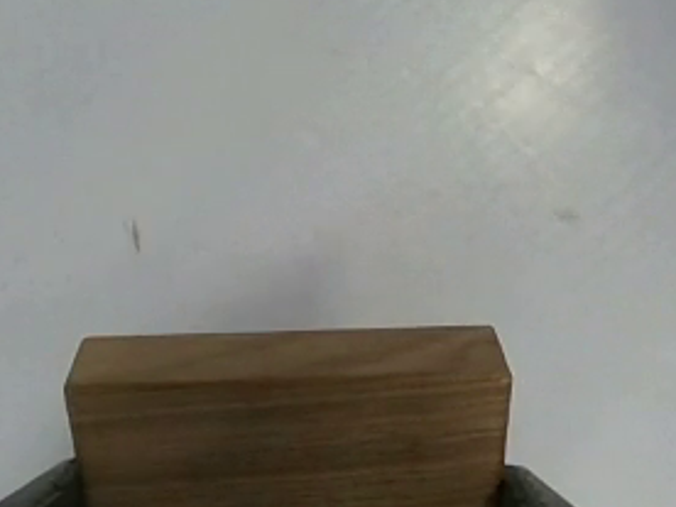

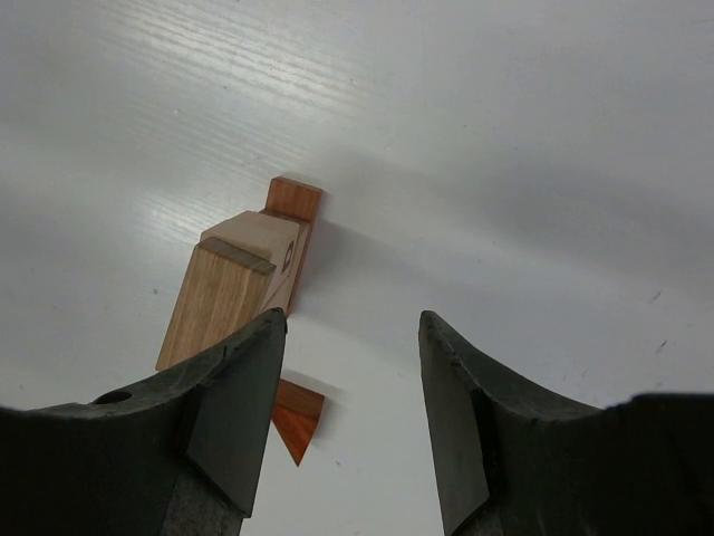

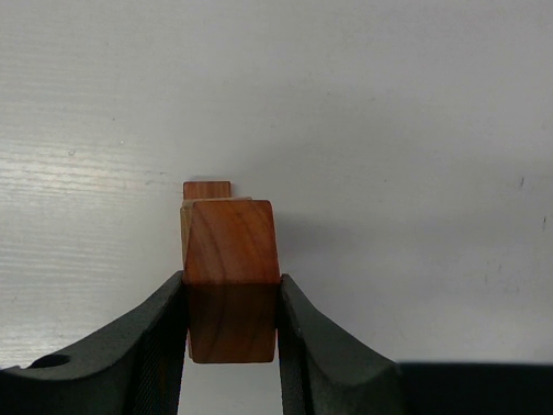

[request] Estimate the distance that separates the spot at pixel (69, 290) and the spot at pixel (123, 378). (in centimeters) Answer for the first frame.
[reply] Best guess: 8.0 cm.
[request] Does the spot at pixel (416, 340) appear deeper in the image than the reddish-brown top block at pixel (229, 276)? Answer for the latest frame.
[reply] yes
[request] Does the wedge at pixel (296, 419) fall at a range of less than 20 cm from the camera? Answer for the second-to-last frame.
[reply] no
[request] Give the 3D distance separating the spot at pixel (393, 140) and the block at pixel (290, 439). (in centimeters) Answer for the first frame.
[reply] 8.6 cm or so.
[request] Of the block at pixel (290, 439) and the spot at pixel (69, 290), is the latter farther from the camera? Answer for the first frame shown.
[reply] yes
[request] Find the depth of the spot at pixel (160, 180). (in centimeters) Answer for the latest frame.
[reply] 27.7 cm.
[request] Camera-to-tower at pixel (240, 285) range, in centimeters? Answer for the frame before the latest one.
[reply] Depth: 16.6 cm.
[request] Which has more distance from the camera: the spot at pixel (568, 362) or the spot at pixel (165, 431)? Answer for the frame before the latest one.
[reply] It's the spot at pixel (568, 362).
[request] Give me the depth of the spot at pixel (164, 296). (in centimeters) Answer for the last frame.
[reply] Somewhere near 11.4 cm.
